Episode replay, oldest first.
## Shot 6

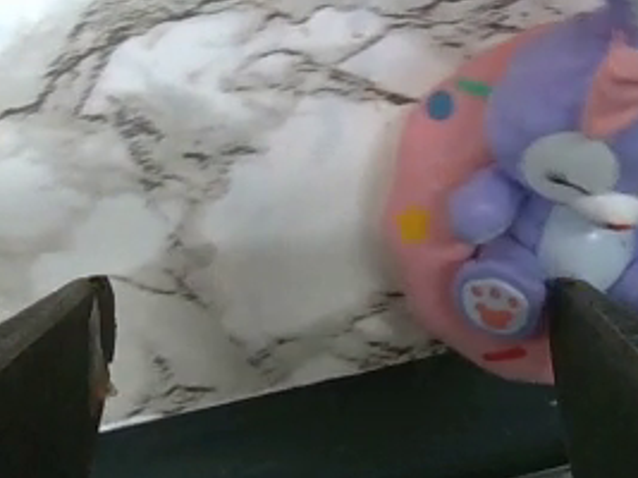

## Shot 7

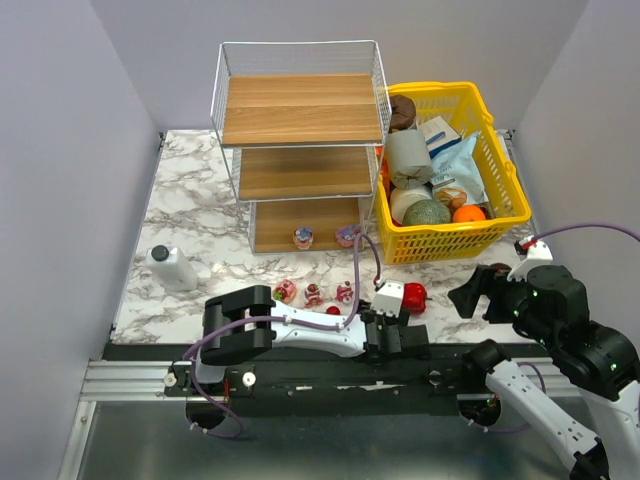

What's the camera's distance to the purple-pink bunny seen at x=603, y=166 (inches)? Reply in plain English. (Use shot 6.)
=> The z-distance from the camera to the purple-pink bunny seen at x=603, y=166 is 5 inches.
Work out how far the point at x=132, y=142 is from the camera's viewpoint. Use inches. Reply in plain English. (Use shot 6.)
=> The distance between the lens and the point at x=132, y=142 is 7 inches.
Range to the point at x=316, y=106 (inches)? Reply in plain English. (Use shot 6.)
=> The point at x=316, y=106 lies at roughly 7 inches from the camera.
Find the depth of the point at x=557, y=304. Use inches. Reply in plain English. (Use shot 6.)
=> The point at x=557, y=304 sits 6 inches from the camera.
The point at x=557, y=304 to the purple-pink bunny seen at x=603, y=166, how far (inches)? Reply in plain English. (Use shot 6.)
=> The vector from the point at x=557, y=304 to the purple-pink bunny seen at x=603, y=166 has a length of 1 inch.
